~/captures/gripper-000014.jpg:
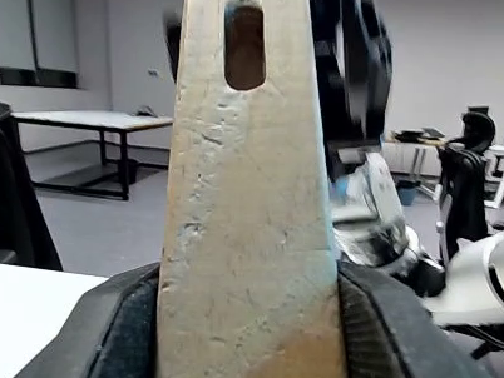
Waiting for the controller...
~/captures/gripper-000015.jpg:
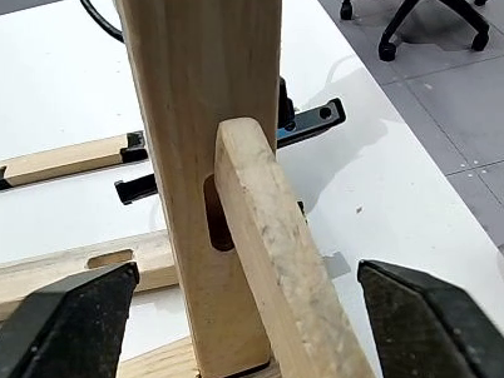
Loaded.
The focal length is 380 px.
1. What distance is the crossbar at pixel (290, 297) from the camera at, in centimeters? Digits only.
7.5
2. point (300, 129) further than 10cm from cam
yes
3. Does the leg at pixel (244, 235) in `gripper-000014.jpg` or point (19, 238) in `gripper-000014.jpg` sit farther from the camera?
point (19, 238) in `gripper-000014.jpg`
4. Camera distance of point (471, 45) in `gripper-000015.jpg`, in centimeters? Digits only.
151.4
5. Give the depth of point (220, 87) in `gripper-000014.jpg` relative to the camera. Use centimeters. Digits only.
9.8
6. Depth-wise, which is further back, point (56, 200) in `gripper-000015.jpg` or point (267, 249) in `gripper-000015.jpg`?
point (56, 200) in `gripper-000015.jpg`
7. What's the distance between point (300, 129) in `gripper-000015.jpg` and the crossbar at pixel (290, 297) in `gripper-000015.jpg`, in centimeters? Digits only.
17.5
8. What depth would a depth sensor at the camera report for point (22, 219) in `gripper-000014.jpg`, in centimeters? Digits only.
101.9
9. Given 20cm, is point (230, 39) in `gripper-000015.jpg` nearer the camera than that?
yes
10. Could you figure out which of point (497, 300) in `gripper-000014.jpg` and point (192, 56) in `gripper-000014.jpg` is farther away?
point (497, 300) in `gripper-000014.jpg`
